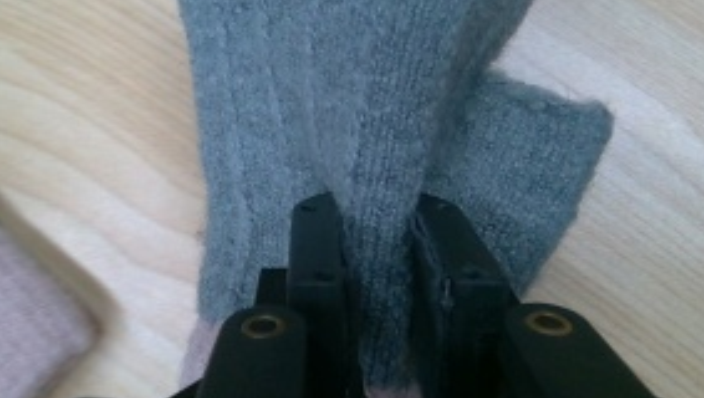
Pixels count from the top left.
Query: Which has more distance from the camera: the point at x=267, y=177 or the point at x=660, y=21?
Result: The point at x=660, y=21
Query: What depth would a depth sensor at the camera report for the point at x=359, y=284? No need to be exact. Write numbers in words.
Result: Four inches
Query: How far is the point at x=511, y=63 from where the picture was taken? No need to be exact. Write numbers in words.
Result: Six inches
